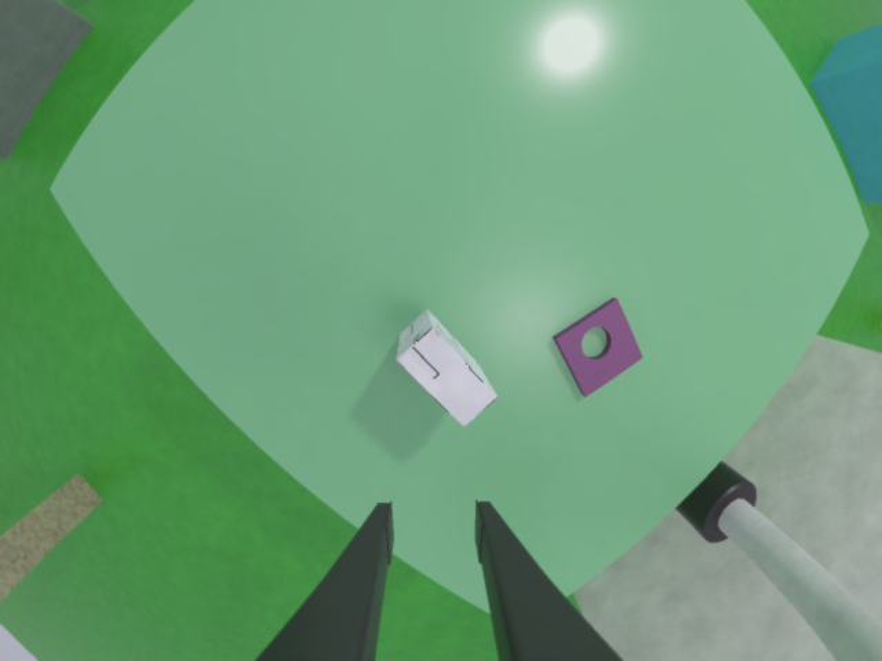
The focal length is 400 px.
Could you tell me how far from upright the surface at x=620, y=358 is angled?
90 degrees.

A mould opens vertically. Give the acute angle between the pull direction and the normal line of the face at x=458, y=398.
0 degrees.

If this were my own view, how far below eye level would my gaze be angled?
79 degrees.

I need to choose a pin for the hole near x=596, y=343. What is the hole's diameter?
28 mm.

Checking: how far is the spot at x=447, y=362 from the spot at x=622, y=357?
173 mm.

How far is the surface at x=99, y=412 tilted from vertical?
90 degrees.

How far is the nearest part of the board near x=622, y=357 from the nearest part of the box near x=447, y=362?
65 mm.

